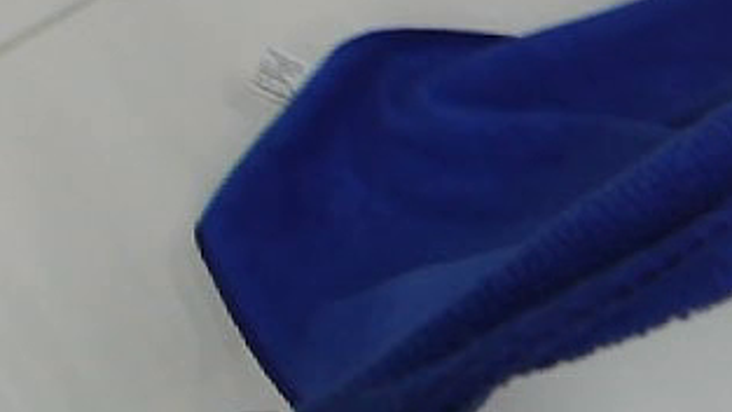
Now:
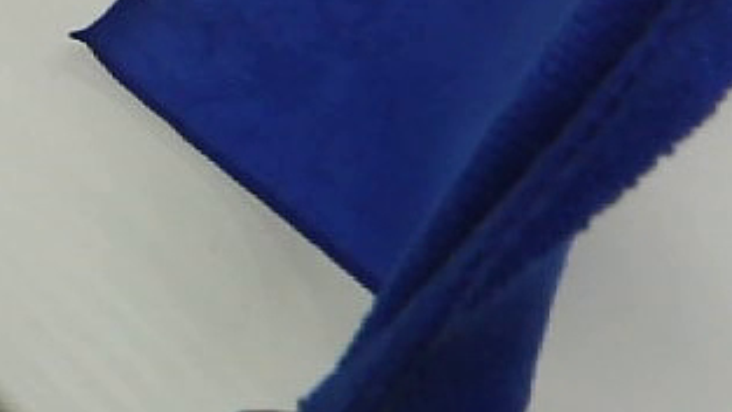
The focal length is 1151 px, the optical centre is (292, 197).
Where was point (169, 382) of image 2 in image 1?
out of view
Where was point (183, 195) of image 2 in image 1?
[95, 306]
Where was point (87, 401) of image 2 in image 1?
out of view
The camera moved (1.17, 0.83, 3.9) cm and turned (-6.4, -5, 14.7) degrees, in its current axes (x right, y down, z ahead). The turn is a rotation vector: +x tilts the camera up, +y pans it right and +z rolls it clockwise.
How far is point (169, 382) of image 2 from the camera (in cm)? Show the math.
Match in image 1: out of view, so can't triangulate
Depth ≈ 50.6 cm
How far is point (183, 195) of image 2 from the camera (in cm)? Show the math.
Match in image 1: (95, 306)
Lens distortion: small
Corrected for the turn = (95, 306) rotated by (6.4, 5, -14.7) degrees = (214, 211)
Shift in x = 214 − 183 = 31 px
Pixels from centre = 214 − 292 = -78 px
Depth = (focal length × move right − pixels from centre × move ahead) / shift = (1151 × 1.17 − (-78) × 3.9) / 31 = (1346.67 − (-304.2)) / 31 = 1650.87 / 31 = 53.3 cm
